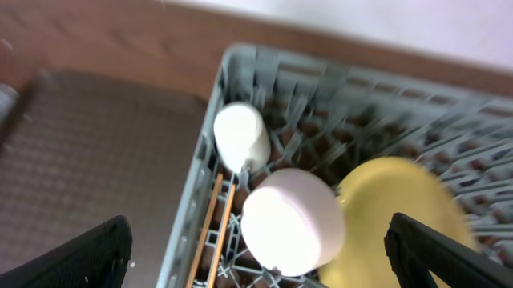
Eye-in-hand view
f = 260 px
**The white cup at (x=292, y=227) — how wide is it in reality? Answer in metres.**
0.110 m

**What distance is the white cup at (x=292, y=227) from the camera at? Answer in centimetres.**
25.8 cm

